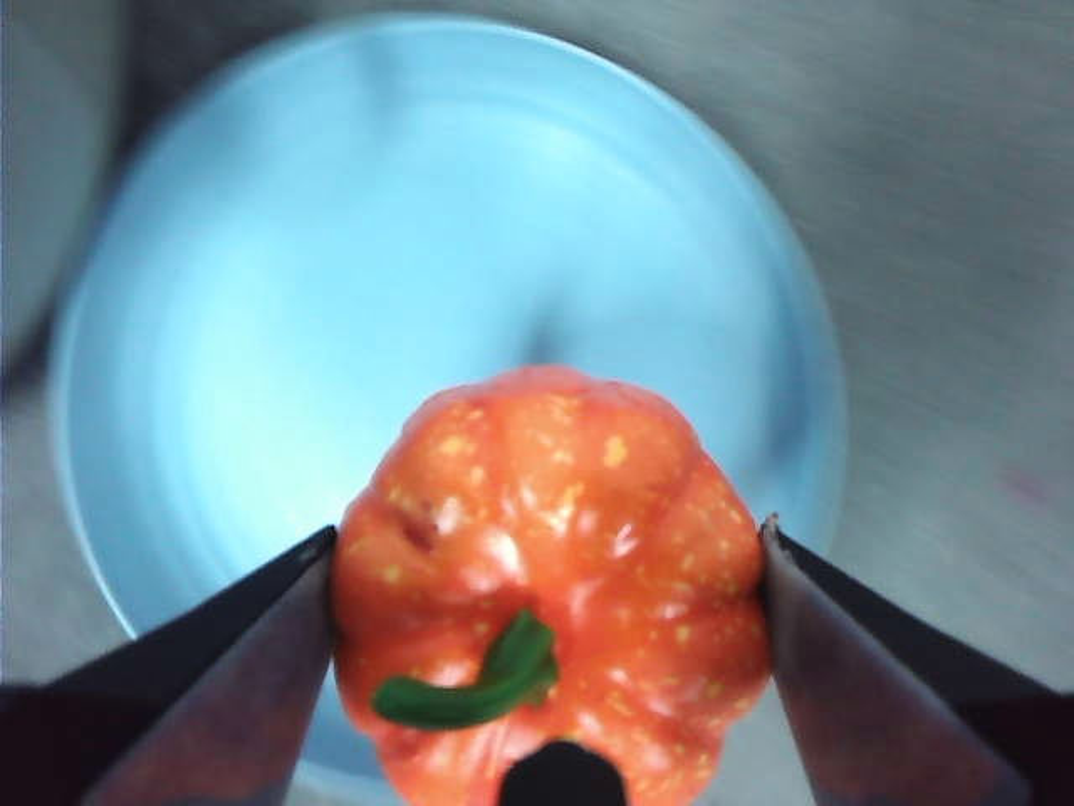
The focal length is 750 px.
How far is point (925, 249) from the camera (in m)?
0.230
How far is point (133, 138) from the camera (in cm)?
22.0
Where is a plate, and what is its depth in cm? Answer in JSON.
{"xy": [437, 303], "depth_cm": 22.2}
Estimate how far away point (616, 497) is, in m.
0.107
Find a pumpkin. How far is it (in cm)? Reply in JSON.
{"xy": [552, 580], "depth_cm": 10.5}
